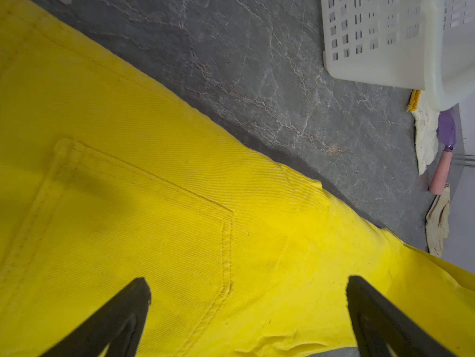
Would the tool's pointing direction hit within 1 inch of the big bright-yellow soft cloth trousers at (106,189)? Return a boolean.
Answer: False
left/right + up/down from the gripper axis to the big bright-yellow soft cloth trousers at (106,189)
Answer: Go 3.2 inches left and 1.1 inches up.
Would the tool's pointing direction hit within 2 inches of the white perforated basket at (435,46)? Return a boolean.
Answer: False
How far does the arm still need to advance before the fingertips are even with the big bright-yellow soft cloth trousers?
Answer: Around 1.7 inches forward.
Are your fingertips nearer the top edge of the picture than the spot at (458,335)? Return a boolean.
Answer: True.
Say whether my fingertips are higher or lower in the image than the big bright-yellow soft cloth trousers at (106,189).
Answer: In the image, the fingertips appear lower than the big bright-yellow soft cloth trousers at (106,189).
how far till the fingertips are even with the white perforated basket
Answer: About 3.1 inches.
